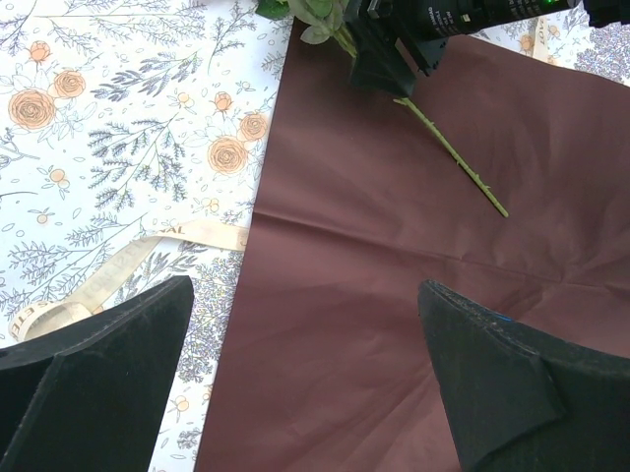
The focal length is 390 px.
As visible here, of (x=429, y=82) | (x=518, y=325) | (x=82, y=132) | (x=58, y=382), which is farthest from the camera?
(x=429, y=82)

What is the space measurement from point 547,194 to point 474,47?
7.61 inches

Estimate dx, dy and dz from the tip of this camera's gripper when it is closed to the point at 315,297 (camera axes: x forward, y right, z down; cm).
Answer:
(24.0, 1.0, 4.0)

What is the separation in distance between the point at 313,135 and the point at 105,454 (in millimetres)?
356

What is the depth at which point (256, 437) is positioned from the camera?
0.373 m

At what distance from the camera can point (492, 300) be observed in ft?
1.411

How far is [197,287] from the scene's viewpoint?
0.373 meters

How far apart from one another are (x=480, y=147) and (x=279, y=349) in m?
0.319

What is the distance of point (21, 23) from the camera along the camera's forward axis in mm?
356

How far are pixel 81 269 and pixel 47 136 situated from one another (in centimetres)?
12.8

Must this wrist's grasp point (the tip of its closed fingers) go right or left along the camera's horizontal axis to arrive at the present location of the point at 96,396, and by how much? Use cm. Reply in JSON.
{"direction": "left", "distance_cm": 4.5}

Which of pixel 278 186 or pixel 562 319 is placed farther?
pixel 562 319

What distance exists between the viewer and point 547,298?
0.443m

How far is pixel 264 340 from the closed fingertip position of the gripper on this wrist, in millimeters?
246

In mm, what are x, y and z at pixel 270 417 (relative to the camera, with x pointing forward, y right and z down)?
(376, -36, 174)

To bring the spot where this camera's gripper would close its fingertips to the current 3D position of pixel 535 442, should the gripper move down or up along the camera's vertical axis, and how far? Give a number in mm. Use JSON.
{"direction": "down", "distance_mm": 21}

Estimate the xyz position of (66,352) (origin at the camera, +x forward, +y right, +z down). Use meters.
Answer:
(0.076, -0.048, 0.022)

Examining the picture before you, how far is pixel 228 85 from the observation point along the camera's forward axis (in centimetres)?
39.1

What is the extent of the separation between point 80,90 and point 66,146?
5.5cm

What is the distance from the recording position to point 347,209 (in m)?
0.403

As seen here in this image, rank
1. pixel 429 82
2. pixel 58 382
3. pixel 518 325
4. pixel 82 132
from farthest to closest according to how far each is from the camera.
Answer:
pixel 429 82 > pixel 82 132 > pixel 518 325 > pixel 58 382

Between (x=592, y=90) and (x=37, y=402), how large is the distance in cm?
61.3

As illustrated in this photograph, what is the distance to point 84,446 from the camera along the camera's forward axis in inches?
3.12

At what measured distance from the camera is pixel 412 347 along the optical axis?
1.341 ft

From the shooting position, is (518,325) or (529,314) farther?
(529,314)

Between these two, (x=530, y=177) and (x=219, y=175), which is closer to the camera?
(x=219, y=175)

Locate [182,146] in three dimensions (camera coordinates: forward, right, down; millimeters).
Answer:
(378, -122, -92)
